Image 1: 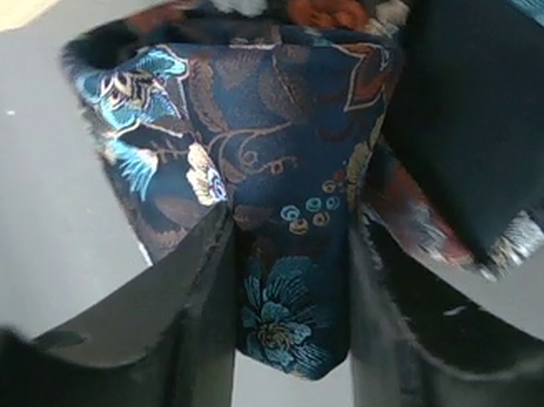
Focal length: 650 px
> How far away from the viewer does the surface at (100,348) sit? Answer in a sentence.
The surface at (100,348) lies at roughly 2.8 in from the camera.
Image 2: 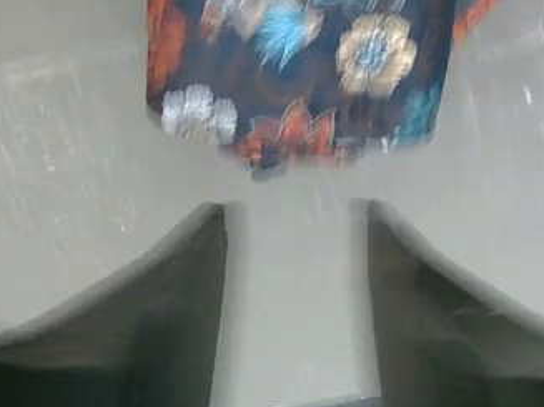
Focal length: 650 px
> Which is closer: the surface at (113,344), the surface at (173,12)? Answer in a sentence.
Between the surface at (113,344) and the surface at (173,12), the one closer to the camera is the surface at (113,344).
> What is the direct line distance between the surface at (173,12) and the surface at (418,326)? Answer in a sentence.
The Euclidean distance from the surface at (173,12) to the surface at (418,326) measures 5.9 in.
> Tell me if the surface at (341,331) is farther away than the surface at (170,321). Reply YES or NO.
YES
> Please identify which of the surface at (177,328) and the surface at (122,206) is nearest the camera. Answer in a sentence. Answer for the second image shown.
Checking the surface at (177,328) against the surface at (122,206), the one with less depth is the surface at (177,328).
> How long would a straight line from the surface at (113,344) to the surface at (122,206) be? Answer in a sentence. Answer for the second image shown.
In the real scene, the surface at (113,344) and the surface at (122,206) are separated by 8.6 in, point to point.
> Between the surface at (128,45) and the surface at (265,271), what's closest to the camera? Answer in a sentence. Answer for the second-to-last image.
Between the surface at (128,45) and the surface at (265,271), the one more in the foreground is the surface at (265,271).
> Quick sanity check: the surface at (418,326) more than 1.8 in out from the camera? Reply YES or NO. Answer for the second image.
YES
